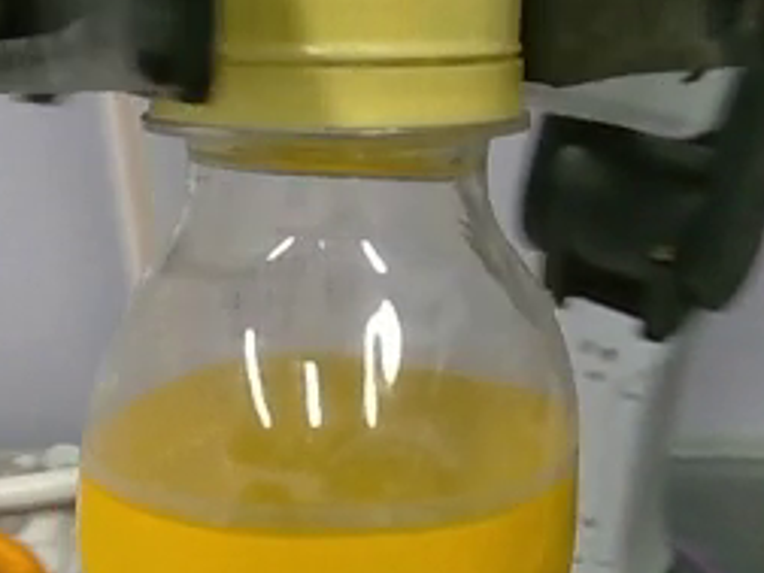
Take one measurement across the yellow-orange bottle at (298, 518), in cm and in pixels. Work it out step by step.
Physical size ≈ 4.3 cm
Edges: (83, 518), (571, 518)
Size in the image = 571 - 83 = 488 px
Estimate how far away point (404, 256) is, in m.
0.10
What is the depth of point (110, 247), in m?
0.88
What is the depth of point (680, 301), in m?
0.47
